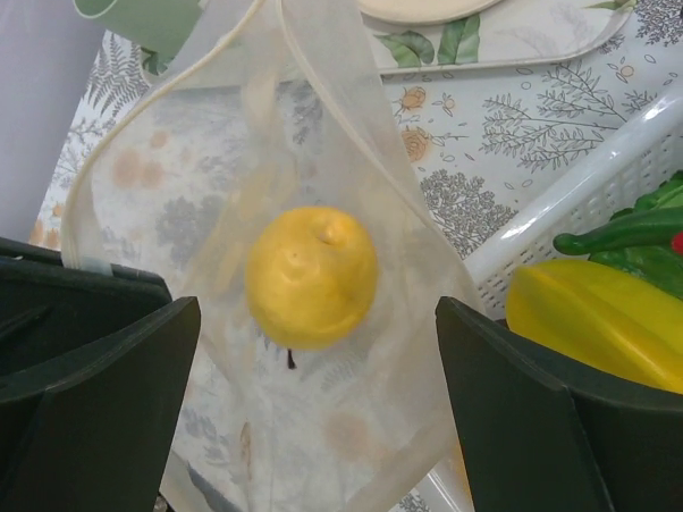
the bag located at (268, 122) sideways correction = Left 4.8 centimetres
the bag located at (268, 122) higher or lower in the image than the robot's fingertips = Higher
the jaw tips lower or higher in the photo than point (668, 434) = Higher
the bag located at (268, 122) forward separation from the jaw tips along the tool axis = 27.8 centimetres
